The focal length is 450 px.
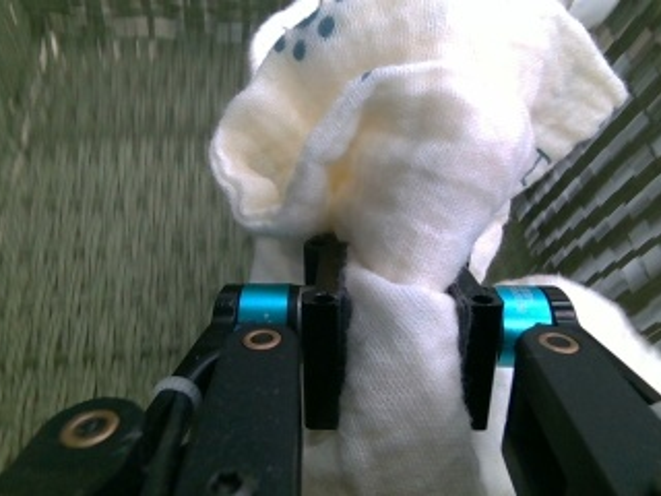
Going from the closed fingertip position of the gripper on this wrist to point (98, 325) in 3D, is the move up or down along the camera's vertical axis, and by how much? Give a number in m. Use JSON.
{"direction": "down", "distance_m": 0.024}

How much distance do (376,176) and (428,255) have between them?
0.061 feet

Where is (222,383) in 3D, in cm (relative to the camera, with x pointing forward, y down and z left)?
(6.4, 1.9, 1.5)

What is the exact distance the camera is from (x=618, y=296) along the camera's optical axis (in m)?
0.179

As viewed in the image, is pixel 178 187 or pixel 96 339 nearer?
pixel 96 339

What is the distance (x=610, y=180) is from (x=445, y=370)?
0.485ft

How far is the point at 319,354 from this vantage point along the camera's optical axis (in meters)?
0.083

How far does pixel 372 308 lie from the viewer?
0.084m

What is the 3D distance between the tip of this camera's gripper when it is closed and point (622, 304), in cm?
12.4

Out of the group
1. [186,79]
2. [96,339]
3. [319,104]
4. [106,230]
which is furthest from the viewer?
[186,79]

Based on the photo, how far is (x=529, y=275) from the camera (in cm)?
21.9

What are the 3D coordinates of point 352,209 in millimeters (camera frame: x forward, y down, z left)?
(94, -8, -5)

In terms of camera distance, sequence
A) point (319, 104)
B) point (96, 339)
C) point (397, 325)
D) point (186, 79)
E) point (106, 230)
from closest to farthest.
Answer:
point (397, 325)
point (319, 104)
point (96, 339)
point (106, 230)
point (186, 79)

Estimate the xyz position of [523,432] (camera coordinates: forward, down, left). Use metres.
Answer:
(0.073, 0.031, -0.032)

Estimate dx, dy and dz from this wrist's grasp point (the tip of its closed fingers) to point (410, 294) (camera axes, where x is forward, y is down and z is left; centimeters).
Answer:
(-3.0, 0.1, -0.3)

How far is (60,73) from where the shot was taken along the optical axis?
0.242m

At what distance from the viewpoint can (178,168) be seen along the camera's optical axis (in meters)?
0.223

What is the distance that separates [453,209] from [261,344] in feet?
0.140

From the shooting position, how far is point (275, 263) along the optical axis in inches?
5.03

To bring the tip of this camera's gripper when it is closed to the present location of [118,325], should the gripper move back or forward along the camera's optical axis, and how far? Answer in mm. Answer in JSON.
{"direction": "forward", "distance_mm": 70}

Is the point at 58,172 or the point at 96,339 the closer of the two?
the point at 96,339

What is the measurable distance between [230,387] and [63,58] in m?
0.258

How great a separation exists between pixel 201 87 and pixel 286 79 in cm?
15.9

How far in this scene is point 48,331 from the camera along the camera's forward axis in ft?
0.585

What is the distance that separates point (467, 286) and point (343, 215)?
2.9 centimetres

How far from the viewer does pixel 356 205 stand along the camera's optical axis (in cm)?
9.3

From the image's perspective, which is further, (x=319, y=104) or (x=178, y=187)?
(x=178, y=187)
